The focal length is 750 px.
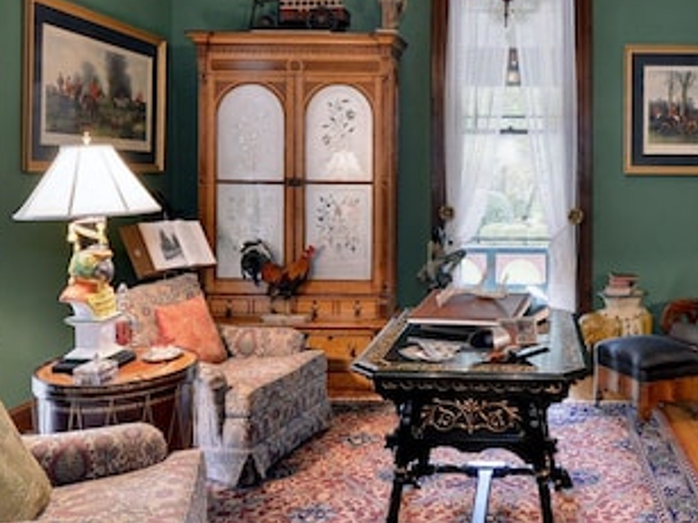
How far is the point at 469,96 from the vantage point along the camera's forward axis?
5535 mm

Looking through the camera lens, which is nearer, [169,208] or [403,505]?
[403,505]

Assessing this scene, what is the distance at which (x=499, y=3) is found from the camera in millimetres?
5403

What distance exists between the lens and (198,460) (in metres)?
3.03

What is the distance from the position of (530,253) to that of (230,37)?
105 inches

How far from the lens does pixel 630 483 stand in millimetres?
3740

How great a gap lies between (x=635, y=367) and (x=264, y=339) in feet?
7.41

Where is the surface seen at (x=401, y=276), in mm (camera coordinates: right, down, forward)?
(418, 108, 5818)

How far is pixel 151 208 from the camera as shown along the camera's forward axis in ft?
11.7

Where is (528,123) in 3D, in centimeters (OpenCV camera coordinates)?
(135, -103, 546)

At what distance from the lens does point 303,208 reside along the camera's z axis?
5312mm

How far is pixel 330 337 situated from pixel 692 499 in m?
2.53

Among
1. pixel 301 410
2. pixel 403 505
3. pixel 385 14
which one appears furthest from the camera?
pixel 385 14

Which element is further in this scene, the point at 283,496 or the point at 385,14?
the point at 385,14

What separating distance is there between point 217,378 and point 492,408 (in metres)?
1.71

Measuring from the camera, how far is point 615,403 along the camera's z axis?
4924 mm

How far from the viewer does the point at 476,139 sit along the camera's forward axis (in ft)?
18.2

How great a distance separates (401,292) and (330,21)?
6.79ft

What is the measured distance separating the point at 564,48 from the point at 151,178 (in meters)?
3.18

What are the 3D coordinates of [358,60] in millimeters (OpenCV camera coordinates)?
(70, -1378, 5100)

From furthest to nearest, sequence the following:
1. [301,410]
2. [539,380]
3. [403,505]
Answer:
[301,410] → [403,505] → [539,380]

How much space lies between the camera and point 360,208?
526 cm
